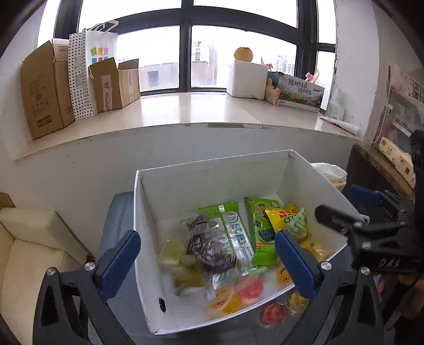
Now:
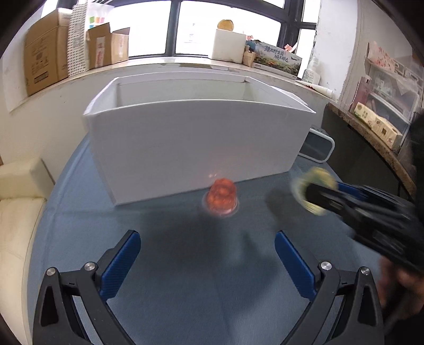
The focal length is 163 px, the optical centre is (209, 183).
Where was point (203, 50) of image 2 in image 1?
[220, 81]
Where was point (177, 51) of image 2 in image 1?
[192, 85]
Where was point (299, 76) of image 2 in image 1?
[322, 107]
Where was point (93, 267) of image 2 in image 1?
on the gripper
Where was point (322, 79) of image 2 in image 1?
[346, 113]
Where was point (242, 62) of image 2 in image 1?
[264, 98]
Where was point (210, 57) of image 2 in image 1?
[229, 93]
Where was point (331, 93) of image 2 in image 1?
[357, 130]
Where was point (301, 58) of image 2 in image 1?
[323, 88]
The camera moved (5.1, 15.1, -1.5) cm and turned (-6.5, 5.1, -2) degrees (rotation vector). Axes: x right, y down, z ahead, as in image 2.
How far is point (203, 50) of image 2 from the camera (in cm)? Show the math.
In image 1: (220, 81)
Lens distortion: too large to triangulate
Depth by eye ≈ 73.9 cm
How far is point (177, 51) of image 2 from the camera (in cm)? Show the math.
In image 1: (192, 85)
Lens distortion: too large to triangulate
Depth by eye ≈ 71.2 cm
